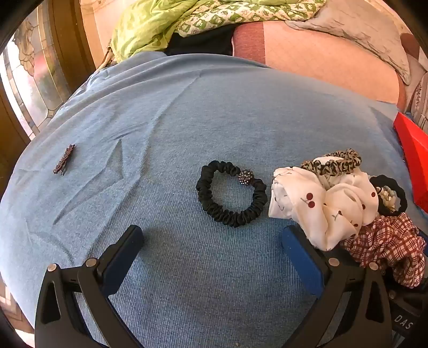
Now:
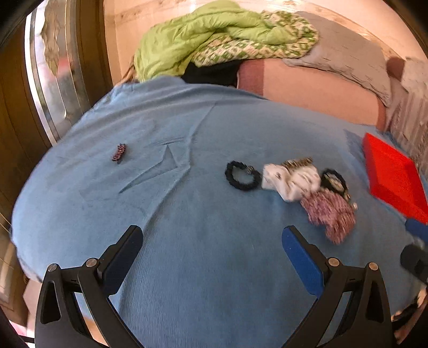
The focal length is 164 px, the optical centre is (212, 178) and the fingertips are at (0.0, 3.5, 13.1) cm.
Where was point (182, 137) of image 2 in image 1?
[142, 124]
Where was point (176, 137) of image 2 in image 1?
[135, 124]
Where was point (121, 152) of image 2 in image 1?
[65, 158]
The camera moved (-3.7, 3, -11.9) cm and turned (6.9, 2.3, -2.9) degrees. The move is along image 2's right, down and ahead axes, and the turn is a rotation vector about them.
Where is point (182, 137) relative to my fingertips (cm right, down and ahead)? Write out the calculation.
Same point in image 1: (142, 124)
Lens distortion: too large to triangulate
Estimated depth ≈ 31.8 cm
Right of the camera ≈ -6.1 cm
Down from the camera ≈ -8.2 cm
From the fingertips = (right, down, depth) − fingertips = (-6.1, -8.2, 31.8) − (0.0, 3.5, 13.1) = (-6.1, -11.7, 18.7) cm
Between the fingers? no
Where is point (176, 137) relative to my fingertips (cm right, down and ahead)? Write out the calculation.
Same point in image 1: (135, 124)
Lens distortion: too large to triangulate
Estimated depth ≈ 31.9 cm
Right of the camera ≈ -7.1 cm
Down from the camera ≈ -8.3 cm
From the fingertips = (right, down, depth) − fingertips = (-7.1, -8.3, 31.9) − (0.0, 3.5, 13.1) = (-7.1, -11.8, 18.8) cm
Between the fingers? no
